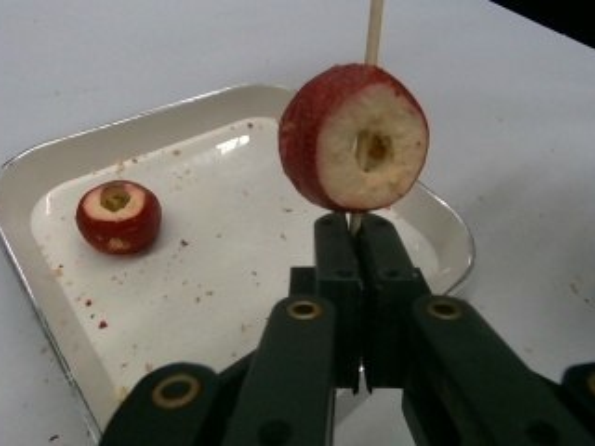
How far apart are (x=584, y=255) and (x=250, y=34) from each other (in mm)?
258

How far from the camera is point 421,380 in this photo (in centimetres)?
6.8

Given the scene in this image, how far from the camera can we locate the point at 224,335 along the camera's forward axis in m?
0.14

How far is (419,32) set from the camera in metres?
0.34

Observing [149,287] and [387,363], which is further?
[149,287]

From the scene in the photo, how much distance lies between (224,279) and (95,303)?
0.147 ft

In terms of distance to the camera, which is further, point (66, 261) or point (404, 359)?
point (66, 261)

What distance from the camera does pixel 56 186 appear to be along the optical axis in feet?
0.57

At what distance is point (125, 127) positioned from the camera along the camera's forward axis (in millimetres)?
186

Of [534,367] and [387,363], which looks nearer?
[387,363]

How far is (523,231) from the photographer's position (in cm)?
19.7

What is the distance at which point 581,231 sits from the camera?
7.93 inches

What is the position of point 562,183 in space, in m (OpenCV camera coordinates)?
(0.152, -0.023, 0.226)

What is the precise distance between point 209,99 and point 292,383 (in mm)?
180

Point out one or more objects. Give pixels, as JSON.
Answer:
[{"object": "thin wooden skewer", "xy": [372, 32]}]

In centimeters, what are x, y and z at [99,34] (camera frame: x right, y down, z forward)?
(-13.2, -12.6, 27.1)

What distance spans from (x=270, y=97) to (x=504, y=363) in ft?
0.63

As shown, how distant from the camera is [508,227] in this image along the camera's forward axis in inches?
7.75
